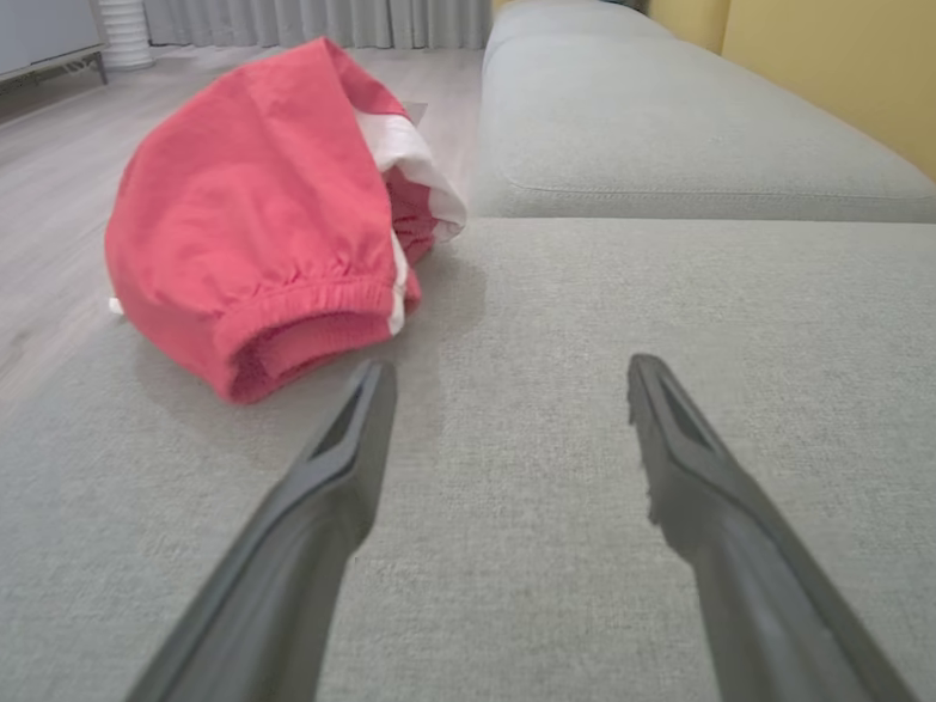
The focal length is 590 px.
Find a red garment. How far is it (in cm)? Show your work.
Position in the image: (287, 201)
Opposite edges: (130, 319), (419, 134)
Span in pixels = √((419 - 130)² + (319 - 134)²) = 343 px
True span ≈ 17.2 cm
Depth = focal length × true span / span in pixels = 590 × 17.2 / 343 = 29.6 cm
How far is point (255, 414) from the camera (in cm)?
27.5
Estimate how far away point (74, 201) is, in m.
1.462
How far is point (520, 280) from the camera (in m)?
0.374
